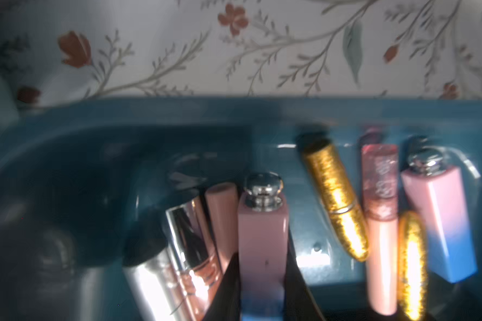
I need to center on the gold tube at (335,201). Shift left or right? Right.
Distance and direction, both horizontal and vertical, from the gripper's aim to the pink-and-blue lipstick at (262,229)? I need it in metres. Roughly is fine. 0.00 m to the right and 0.03 m up.
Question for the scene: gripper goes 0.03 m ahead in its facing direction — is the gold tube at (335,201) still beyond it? No.
